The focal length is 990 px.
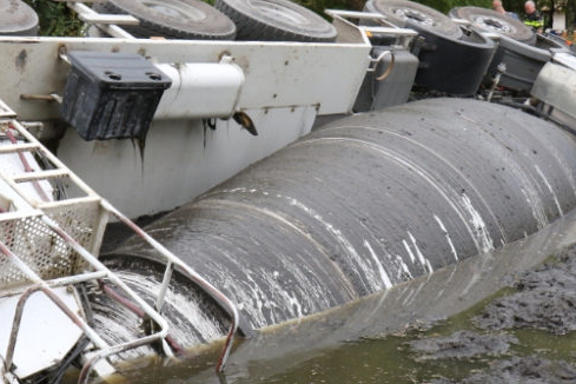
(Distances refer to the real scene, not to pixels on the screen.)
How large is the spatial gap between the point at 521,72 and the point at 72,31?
554cm

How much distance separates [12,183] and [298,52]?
11.3 ft

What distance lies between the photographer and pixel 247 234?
614cm

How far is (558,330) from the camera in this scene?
5745mm

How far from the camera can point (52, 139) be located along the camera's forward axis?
6.53m

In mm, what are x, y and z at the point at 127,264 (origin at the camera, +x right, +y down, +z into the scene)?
(-942, 426, 5824)

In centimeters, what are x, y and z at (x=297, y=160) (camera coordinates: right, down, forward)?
(7, -23, 726)

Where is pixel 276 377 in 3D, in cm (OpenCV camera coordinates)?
(-6, 93, 500)

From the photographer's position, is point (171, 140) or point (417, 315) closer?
point (417, 315)

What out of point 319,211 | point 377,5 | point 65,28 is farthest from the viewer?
point 65,28

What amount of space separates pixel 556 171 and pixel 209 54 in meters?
3.74

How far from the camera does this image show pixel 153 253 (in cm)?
585

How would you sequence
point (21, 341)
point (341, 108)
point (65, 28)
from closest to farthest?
point (21, 341), point (341, 108), point (65, 28)

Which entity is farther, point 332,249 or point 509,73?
point 509,73

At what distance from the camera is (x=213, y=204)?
6.68 m

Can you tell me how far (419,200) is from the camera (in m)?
7.09

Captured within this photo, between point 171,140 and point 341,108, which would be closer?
point 171,140

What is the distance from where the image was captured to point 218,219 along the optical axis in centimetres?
635

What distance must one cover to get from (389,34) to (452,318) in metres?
4.21

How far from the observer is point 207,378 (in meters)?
4.98

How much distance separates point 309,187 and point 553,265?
1.87 m

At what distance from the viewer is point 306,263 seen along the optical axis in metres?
6.15

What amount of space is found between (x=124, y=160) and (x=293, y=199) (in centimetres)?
132
